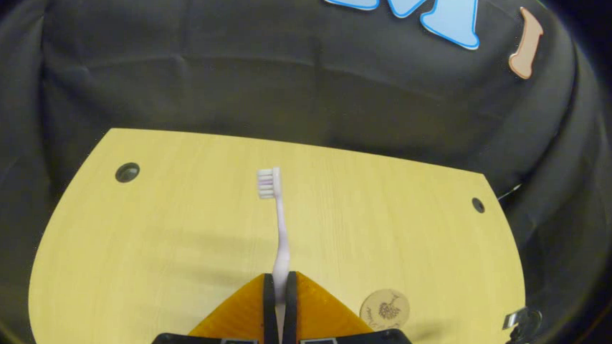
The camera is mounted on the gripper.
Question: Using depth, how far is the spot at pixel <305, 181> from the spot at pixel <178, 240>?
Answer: That's roughly 274 millimeters.

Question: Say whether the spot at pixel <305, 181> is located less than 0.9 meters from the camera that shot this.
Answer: Yes.

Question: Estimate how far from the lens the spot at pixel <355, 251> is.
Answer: The depth is 371 millimeters.

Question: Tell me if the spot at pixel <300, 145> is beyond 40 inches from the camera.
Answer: No.

